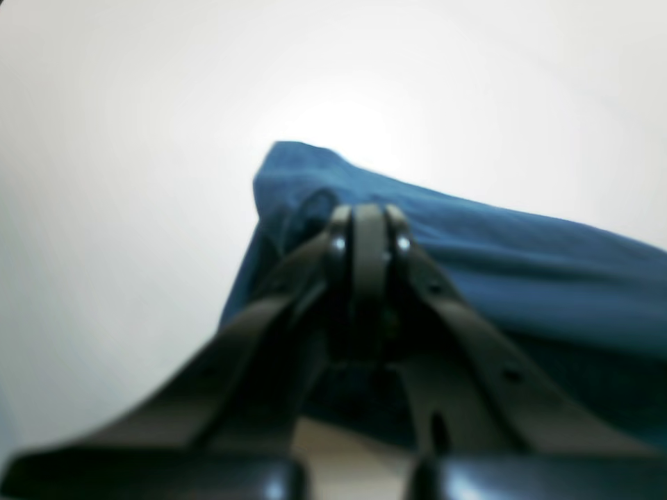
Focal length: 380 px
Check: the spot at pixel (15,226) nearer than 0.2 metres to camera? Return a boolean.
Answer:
False
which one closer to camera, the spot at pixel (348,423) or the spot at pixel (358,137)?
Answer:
Looks like the spot at pixel (348,423).
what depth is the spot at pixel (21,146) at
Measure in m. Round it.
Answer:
It's roughly 0.26 metres from the lens.
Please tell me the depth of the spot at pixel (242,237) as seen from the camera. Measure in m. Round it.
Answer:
I'd estimate 0.25 metres.
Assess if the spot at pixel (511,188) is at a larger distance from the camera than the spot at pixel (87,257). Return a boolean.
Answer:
True
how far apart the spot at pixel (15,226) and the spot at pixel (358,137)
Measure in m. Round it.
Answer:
About 0.23 metres apart.
